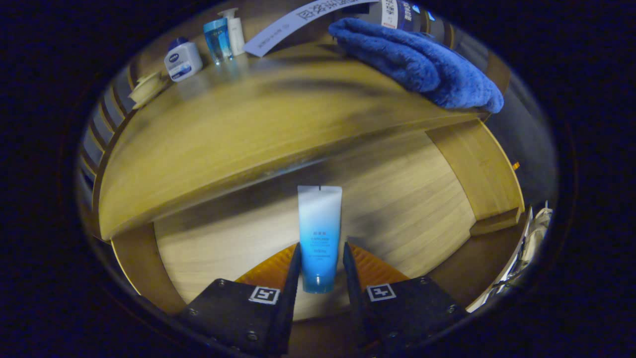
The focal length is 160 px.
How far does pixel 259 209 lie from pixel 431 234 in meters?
0.21

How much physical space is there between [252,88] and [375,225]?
0.608ft

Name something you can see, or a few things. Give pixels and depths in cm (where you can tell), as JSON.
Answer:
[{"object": "white-to-blue tube", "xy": [319, 237], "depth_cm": 14.1}, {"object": "white jar", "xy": [183, 60]}, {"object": "white pump bottle", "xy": [234, 32]}, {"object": "blue towel", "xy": [422, 64]}, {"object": "open drawer", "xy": [397, 199], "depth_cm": 17.9}]

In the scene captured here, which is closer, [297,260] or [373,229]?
[297,260]

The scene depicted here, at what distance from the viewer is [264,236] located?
0.525 ft

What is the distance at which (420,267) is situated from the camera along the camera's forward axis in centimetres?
14.5

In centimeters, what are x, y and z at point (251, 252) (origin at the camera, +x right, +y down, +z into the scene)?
(-7.7, 8.4, 15.2)

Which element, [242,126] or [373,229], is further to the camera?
[373,229]

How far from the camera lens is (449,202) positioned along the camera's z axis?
0.587 ft

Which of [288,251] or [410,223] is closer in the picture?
[288,251]

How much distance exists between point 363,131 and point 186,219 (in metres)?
0.24

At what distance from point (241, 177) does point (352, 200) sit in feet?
0.45

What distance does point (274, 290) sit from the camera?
0.212ft

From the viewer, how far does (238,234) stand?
16.0 centimetres

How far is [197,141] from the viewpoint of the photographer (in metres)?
0.07

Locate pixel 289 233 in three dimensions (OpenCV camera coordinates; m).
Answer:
(-0.034, 0.058, 0.162)

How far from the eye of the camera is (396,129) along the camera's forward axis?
7.6 centimetres

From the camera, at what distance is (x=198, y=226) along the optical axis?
159 millimetres
